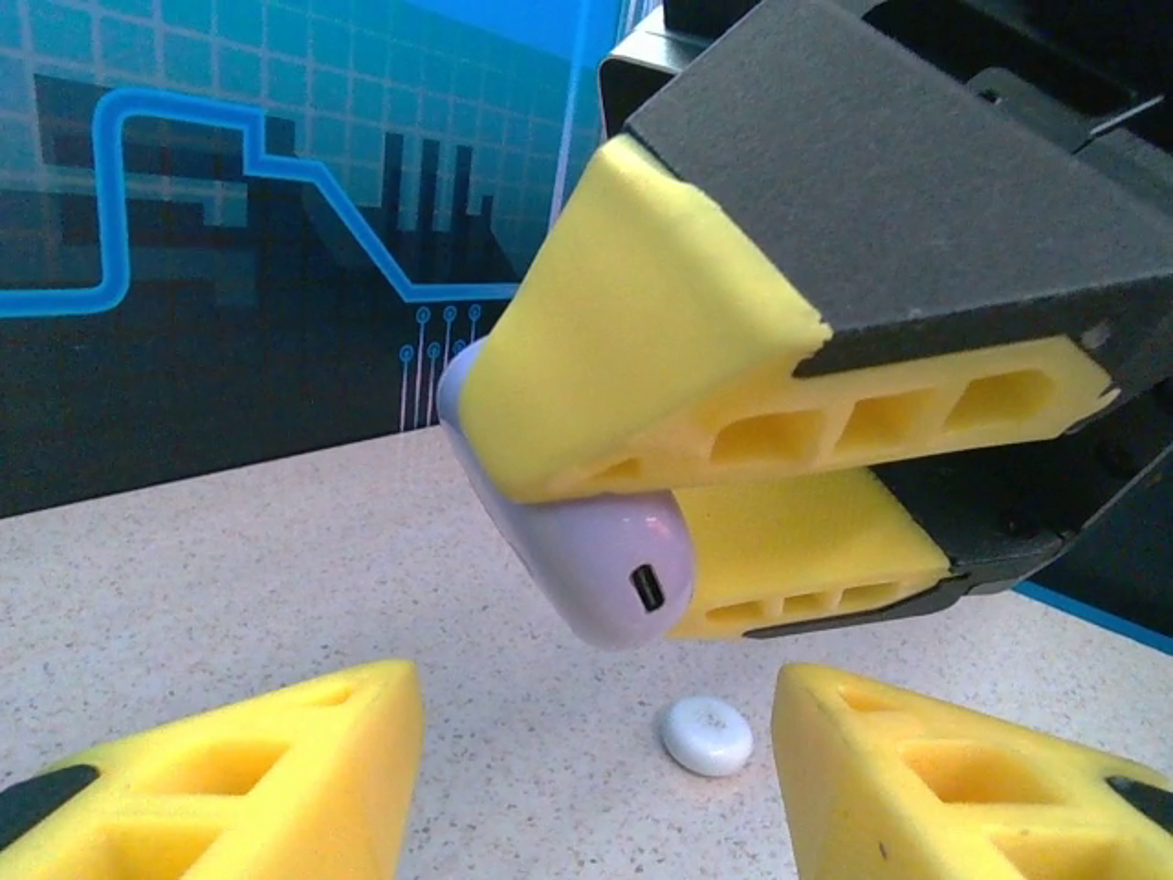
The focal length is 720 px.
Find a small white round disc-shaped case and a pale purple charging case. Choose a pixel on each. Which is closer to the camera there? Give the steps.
Small white round disc-shaped case: pixel (706, 736), depth: about 38.0 cm
Pale purple charging case: pixel (614, 583), depth: about 8.6 cm
Compare the depths: 8.6 < 38.0
Closer to the camera: pale purple charging case
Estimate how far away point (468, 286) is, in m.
0.779
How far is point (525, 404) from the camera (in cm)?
7.6
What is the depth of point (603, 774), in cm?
36.8
